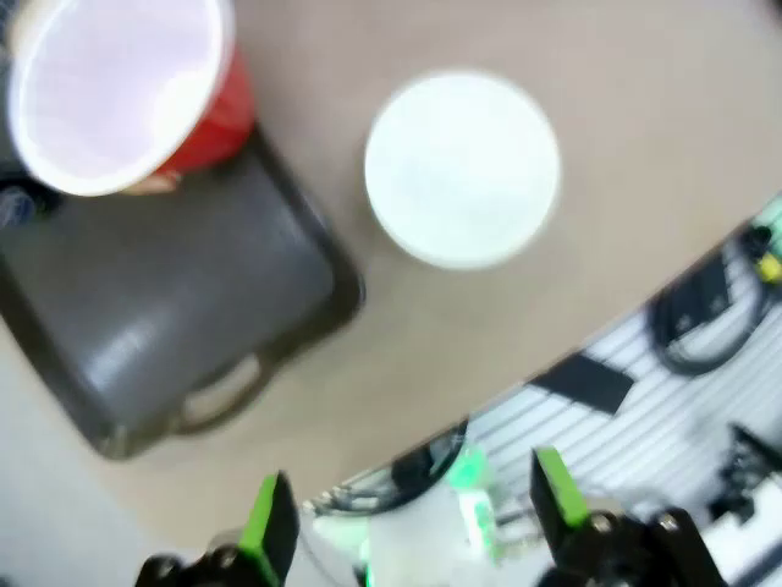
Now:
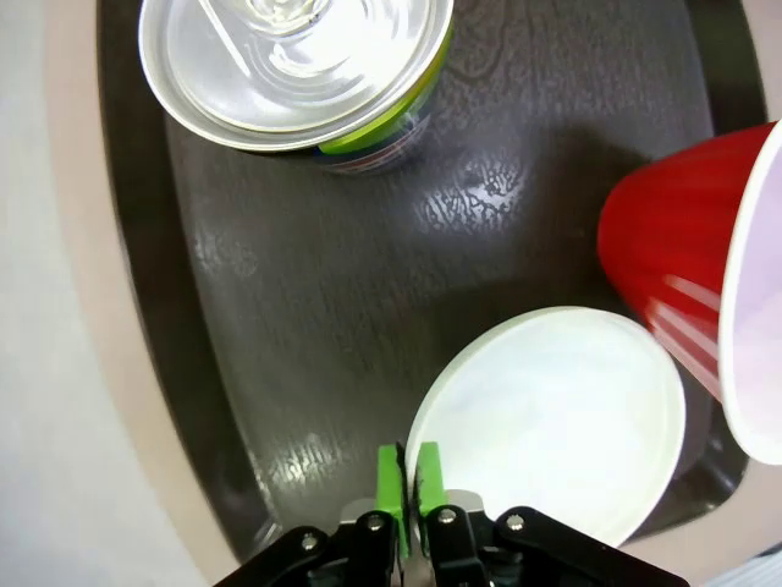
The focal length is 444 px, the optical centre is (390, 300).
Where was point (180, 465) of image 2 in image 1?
[58, 406]
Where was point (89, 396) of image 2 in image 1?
[13, 389]
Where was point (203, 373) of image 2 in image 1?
[39, 341]
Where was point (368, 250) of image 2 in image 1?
[67, 245]
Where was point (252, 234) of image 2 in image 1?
[31, 263]
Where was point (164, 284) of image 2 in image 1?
[8, 304]
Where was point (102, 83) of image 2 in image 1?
out of view
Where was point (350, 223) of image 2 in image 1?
[57, 237]
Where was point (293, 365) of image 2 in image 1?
[68, 318]
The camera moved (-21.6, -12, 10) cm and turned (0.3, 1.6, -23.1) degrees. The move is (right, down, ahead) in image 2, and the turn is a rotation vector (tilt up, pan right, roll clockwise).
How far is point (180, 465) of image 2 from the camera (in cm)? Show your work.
In image 1: (58, 406)
Lens distortion: too large to triangulate
Depth ≈ 21.1 cm
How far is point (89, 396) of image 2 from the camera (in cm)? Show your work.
In image 1: (13, 389)
Lens distortion: too large to triangulate
Depth ≈ 20.5 cm
